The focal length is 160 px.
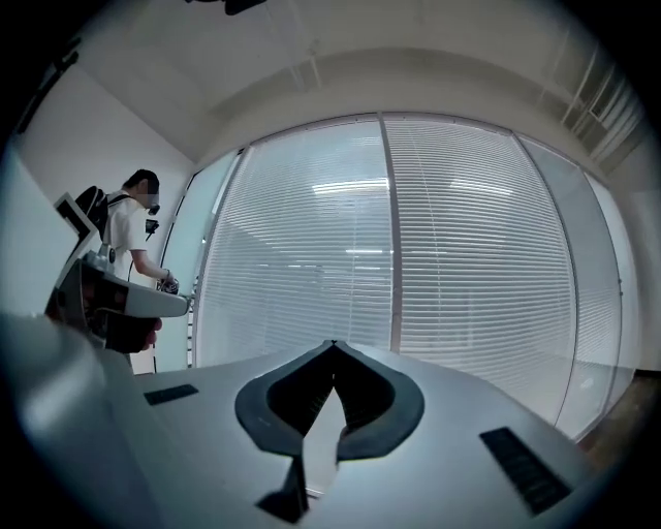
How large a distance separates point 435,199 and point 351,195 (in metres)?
0.372

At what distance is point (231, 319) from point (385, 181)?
100.8cm

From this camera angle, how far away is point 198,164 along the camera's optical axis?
134.6cm

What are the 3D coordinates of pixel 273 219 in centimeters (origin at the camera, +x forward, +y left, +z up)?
(77.4, 30.9, 22.5)

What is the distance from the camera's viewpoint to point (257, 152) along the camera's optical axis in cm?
103.9

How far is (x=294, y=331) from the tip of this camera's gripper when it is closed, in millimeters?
551

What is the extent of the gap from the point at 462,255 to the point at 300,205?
29.63 inches

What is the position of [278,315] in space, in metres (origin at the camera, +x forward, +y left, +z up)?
(0.626, 0.229, -0.227)

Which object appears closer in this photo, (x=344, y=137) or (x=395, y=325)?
(x=395, y=325)

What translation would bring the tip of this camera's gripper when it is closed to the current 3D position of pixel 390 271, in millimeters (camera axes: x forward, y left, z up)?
(449, -224, 21)

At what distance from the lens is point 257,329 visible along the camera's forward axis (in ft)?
2.078

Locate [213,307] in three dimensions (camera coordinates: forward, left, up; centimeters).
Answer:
(74.0, 67.2, -25.4)

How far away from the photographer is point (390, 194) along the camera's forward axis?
2.057 ft

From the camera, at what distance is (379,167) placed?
686 millimetres

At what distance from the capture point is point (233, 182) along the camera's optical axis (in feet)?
3.278

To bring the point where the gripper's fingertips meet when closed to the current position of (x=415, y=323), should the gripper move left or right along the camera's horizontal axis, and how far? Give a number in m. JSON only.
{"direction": "right", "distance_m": 0.296}

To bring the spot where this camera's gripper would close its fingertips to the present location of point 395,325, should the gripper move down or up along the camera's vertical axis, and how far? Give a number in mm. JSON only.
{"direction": "down", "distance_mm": 168}

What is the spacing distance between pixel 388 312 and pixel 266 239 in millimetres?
649

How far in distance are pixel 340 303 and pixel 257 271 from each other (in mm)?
431

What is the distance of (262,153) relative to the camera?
3.308 ft

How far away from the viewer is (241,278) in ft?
2.399

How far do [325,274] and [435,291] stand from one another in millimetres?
417

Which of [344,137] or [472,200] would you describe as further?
[344,137]

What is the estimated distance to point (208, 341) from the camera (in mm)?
692
